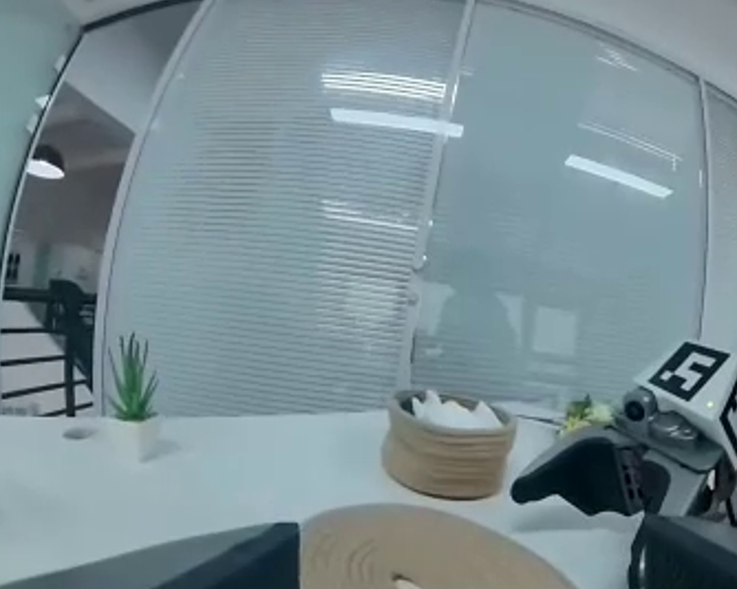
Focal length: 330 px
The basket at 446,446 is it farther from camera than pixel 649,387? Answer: Yes
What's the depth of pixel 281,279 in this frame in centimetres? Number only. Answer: 108.2
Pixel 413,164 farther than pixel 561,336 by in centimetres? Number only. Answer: 14.0
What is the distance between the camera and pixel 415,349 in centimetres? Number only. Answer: 99.0
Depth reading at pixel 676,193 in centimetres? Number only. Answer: 91.9
